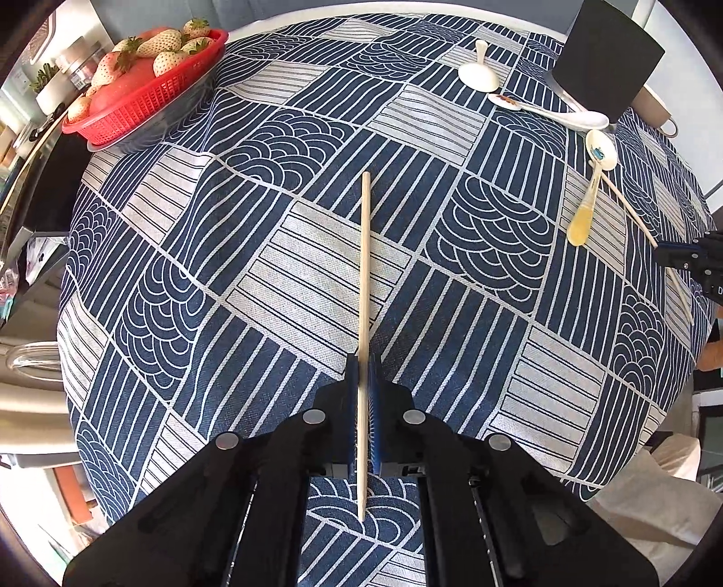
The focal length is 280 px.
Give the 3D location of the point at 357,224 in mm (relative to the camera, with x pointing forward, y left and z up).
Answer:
(150, 2, 38)

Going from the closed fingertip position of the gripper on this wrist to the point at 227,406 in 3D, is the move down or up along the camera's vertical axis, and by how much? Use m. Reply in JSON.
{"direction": "down", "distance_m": 0.024}

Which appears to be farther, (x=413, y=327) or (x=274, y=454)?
(x=413, y=327)

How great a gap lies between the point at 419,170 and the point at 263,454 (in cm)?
16.7

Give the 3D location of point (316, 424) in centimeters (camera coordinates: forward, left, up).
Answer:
(7.6, 1.3, -3.9)

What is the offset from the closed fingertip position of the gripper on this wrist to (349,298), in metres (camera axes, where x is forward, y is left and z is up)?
(0.008, 0.005, 0.032)

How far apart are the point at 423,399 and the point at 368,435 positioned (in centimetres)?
3.1

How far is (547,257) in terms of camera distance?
0.471 feet

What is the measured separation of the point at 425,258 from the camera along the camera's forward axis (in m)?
0.144

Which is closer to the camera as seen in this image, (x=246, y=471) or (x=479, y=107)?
(x=246, y=471)

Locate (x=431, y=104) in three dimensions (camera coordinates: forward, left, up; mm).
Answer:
(178, -56, 150)

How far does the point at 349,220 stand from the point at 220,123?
0.148 metres

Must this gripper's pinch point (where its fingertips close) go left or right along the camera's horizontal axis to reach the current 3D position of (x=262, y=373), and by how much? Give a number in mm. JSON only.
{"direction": "left", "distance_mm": 48}

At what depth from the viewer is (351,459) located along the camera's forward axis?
68 millimetres

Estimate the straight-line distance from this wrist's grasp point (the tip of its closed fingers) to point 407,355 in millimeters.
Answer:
24

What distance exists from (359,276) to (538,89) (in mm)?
305

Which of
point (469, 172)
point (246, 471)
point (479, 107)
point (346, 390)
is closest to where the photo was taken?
point (246, 471)

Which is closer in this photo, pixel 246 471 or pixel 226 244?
pixel 246 471

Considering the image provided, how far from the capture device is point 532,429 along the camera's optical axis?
117 millimetres

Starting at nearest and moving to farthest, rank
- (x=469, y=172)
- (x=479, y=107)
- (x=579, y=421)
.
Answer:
(x=579, y=421), (x=469, y=172), (x=479, y=107)

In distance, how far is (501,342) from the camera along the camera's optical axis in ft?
0.430

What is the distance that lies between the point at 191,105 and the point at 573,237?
322 mm

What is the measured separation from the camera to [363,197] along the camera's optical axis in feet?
0.505

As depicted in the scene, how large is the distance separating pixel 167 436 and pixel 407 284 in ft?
0.537

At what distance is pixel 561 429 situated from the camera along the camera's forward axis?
0.115 metres

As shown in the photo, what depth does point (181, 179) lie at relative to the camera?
165 millimetres

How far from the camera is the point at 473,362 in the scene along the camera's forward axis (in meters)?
0.129
